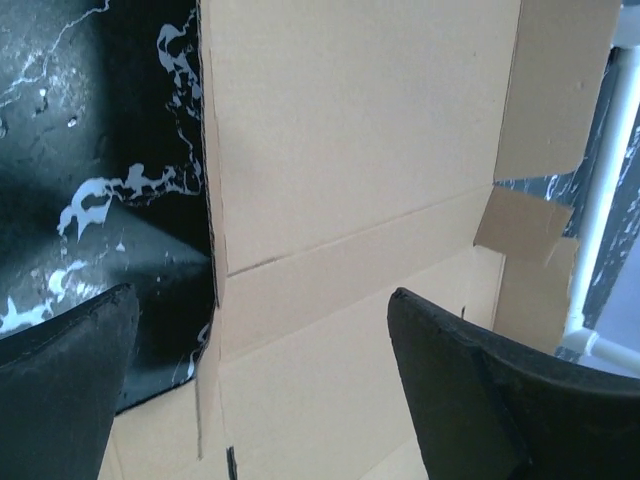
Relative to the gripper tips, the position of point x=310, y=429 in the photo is lower.
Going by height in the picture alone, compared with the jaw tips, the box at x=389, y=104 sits higher.
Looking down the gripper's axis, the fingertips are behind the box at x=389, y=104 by 149 mm.
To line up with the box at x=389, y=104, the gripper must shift right.
